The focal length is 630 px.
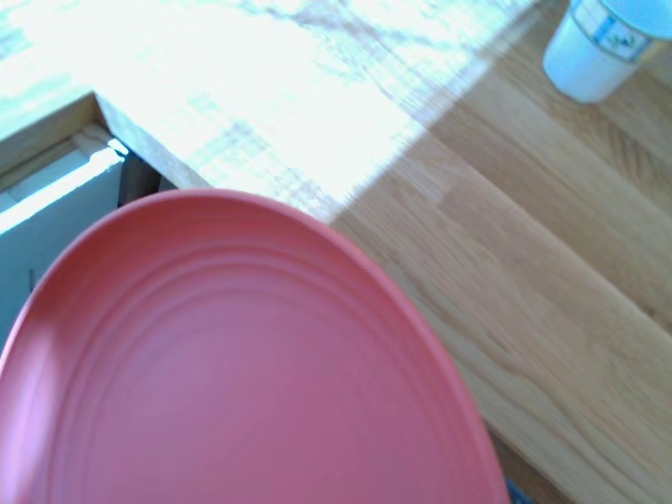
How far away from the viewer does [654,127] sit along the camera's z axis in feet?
1.836

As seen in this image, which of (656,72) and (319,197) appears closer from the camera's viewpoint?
(319,197)

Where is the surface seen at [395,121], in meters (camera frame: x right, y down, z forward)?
(0.036, -0.096, 0.451)

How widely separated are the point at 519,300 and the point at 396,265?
3.34 inches

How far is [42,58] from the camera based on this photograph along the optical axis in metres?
0.391

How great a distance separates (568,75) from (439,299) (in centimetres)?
25.6

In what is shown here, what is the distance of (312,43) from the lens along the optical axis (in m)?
0.464

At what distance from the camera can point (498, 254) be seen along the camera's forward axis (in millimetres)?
418

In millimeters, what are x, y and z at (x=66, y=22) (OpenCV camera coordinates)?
(-180, -151, 410)

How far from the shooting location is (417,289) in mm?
383

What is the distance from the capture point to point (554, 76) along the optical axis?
1.748 ft

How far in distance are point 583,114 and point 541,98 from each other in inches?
1.59

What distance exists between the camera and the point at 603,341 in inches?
16.10

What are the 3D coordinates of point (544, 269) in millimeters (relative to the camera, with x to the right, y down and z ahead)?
(134, 9, 425)

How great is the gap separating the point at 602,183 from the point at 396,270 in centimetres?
21.2

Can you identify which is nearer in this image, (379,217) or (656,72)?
(379,217)

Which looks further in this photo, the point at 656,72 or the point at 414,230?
the point at 656,72

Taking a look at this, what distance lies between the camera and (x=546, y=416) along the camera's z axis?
0.366 m

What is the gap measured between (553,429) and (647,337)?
112 mm

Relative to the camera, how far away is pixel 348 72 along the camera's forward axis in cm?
46.0

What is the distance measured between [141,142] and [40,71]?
7.0cm
